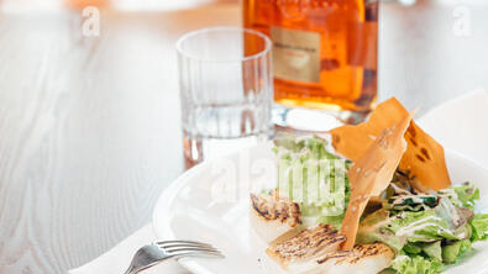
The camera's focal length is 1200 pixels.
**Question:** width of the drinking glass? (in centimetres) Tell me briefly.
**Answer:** Probably around 7.7 cm.

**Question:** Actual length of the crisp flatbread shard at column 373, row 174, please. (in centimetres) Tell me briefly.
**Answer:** I make the crisp flatbread shard at column 373, row 174 about 10.2 cm.

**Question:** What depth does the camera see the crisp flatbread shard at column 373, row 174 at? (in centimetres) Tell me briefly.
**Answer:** 80.7 cm or so.

